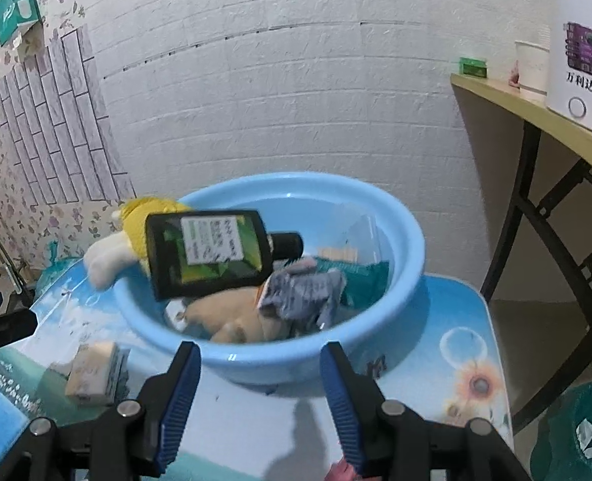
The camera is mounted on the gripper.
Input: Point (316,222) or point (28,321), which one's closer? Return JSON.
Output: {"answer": "point (28,321)"}
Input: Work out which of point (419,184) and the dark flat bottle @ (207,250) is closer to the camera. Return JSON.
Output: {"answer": "dark flat bottle @ (207,250)"}
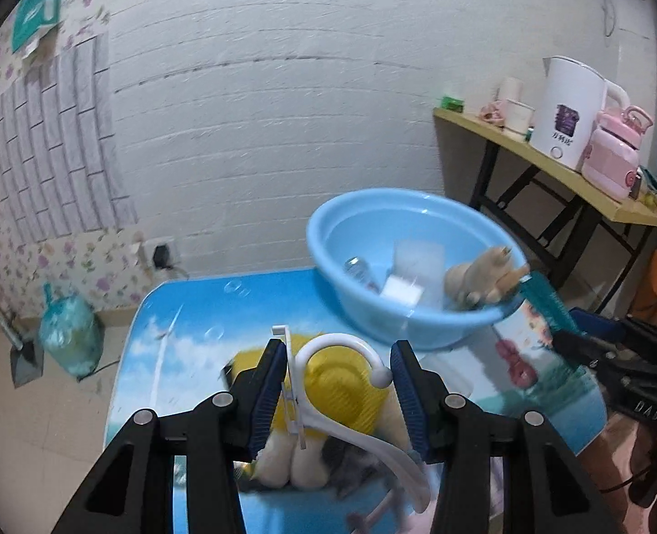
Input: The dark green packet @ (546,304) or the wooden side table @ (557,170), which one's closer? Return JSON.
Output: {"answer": "dark green packet"}
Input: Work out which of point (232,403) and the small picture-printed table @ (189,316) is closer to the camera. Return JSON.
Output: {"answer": "point (232,403)"}
